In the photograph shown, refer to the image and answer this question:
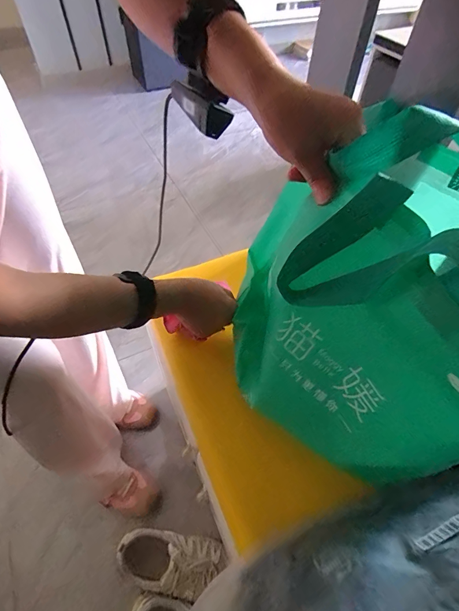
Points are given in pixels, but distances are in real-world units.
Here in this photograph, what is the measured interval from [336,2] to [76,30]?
230.3 centimetres

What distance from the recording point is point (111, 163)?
179.7 centimetres

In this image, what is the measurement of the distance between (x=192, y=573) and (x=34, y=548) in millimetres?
357

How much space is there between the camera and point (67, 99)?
1.993 meters

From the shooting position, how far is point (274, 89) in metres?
0.257

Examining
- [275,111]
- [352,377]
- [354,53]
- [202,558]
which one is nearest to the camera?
[275,111]

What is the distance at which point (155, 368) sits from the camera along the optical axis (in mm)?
1021

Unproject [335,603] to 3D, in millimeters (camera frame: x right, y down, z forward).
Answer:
(77, 215, 241)

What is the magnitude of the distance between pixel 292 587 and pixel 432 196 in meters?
0.366

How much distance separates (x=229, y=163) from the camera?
1770mm

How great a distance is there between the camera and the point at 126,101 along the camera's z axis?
2.056m

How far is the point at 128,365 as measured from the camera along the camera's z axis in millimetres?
988

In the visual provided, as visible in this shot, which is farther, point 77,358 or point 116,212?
point 116,212

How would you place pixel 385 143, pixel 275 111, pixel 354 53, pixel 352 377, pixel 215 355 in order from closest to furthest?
1. pixel 385 143
2. pixel 275 111
3. pixel 352 377
4. pixel 354 53
5. pixel 215 355

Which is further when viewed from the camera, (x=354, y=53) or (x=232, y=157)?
(x=232, y=157)

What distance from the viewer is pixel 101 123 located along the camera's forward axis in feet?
6.376

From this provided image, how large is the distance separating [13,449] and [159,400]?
93.7 cm

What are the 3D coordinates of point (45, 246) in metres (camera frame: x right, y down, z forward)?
(-0.283, -0.091, 0.513)

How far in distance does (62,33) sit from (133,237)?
1.274 m

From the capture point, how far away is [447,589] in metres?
0.214

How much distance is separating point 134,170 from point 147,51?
792 mm

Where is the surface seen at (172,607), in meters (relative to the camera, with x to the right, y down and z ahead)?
(-0.103, 0.549, 0.607)

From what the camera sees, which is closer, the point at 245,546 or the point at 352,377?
the point at 352,377
